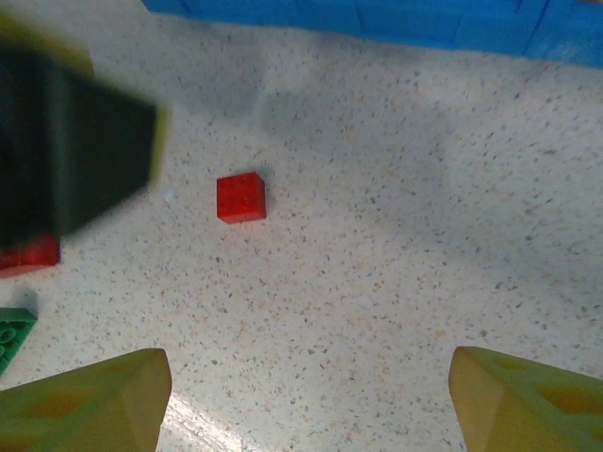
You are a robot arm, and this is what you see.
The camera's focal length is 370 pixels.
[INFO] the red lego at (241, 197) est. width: 3 centimetres.
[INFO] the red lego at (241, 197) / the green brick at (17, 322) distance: 21 centimetres.
